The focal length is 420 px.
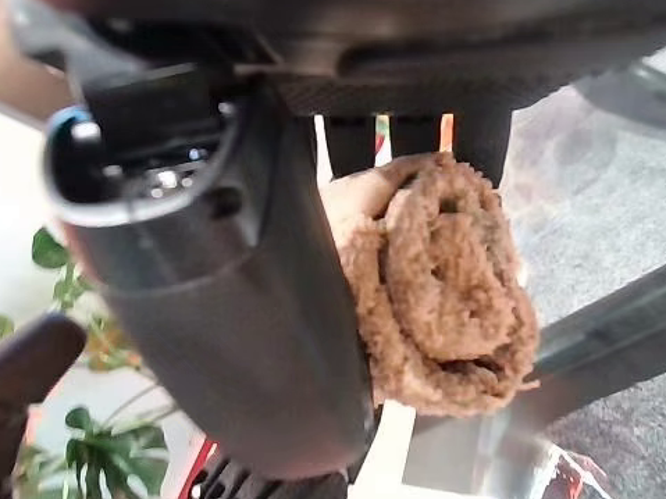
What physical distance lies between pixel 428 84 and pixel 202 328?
0.05 metres

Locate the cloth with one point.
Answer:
(448, 284)

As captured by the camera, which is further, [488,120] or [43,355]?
[43,355]

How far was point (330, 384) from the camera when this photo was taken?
0.08m

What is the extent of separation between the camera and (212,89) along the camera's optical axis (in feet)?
0.20

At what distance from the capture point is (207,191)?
54 millimetres

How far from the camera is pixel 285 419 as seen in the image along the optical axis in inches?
3.35

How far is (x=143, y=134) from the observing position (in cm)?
6.3

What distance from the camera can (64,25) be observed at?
0.06 meters

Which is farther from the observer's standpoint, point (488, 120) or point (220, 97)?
point (488, 120)

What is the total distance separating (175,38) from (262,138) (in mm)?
17

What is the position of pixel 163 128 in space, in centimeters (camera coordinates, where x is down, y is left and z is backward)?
(-1.8, 2.5, -6.3)

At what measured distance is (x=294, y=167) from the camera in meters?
0.07

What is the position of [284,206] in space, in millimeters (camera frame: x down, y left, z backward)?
(-7, 7, -66)

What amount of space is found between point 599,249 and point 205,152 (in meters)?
0.81

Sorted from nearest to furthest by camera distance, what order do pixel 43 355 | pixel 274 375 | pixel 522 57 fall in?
pixel 522 57 < pixel 274 375 < pixel 43 355

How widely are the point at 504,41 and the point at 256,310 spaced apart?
52 millimetres

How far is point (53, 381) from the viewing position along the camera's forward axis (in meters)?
0.18
